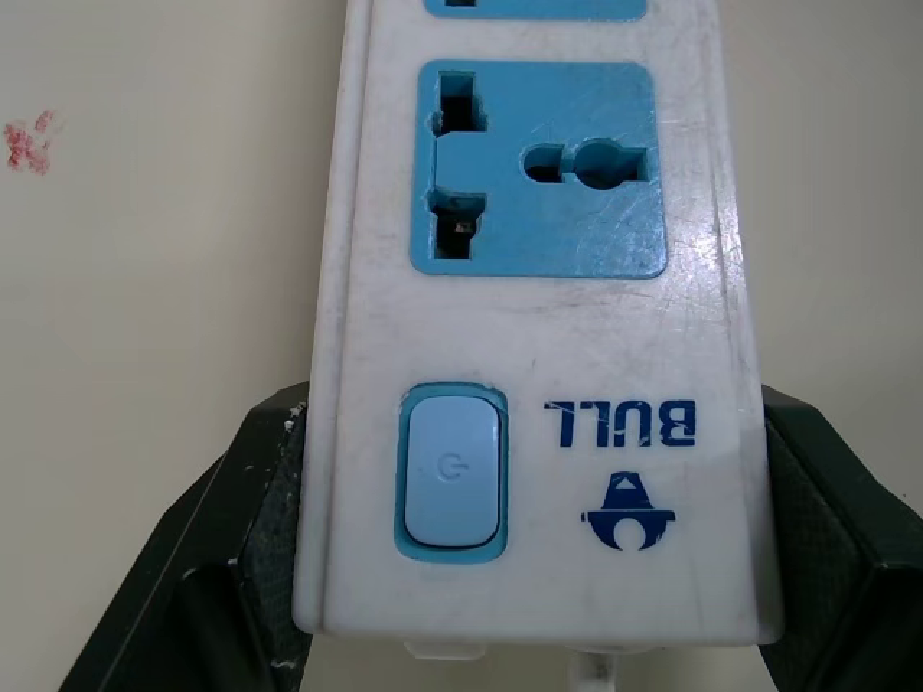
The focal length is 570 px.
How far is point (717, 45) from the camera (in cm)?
8.7
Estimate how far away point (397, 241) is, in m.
0.08
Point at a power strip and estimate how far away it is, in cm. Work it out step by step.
Pixel: (534, 361)
Opposite edges: (315, 328), (753, 328)
Apparent size = 753 - 315 = 438 px
Actual size ~ 5.9 cm
Depth = focal length * actual size / apparent size = 570 * 5.9 / 438 = 7.7 cm
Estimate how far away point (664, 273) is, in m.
0.08
